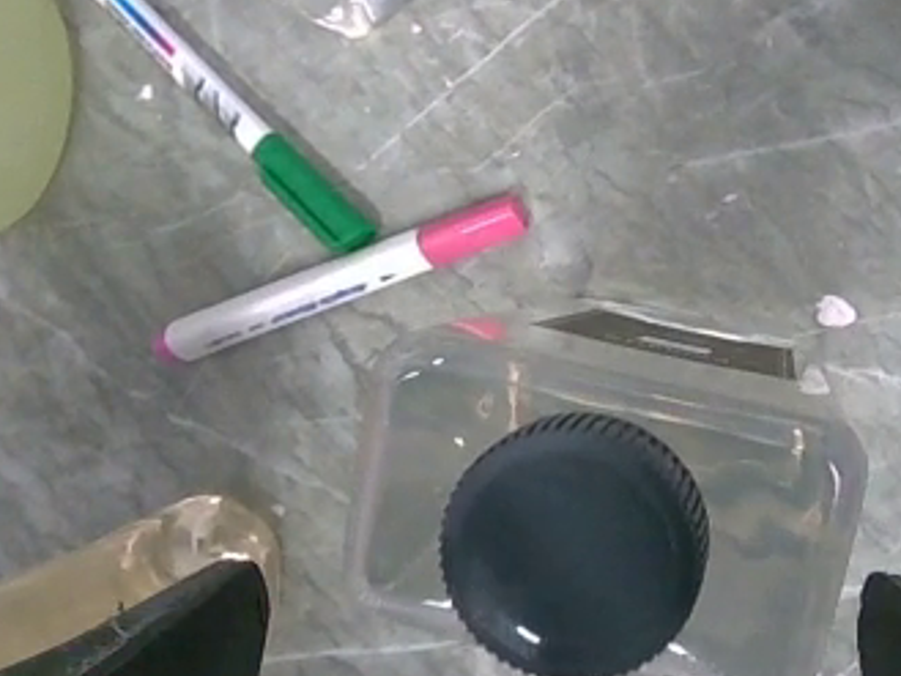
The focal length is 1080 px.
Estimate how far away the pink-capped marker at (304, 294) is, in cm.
33.4
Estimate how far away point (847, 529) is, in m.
0.16
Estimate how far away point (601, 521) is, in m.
0.14
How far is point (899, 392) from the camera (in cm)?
30.2
